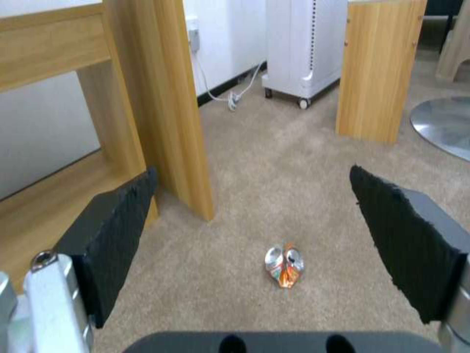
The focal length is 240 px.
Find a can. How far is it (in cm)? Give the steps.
Position in the image: (284, 265)
Edges: (270, 276), (299, 251)
Span in pixels = √((299 − 270)² + (276 − 251)²) = 38 px
True span ≈ 9.0 cm
Depth = focal length × true span ÷ span in pixels = 240 × 9.0 ÷ 38 = 56.8 cm
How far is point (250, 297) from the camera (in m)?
0.561
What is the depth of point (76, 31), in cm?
50.9
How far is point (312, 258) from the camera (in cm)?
61.6
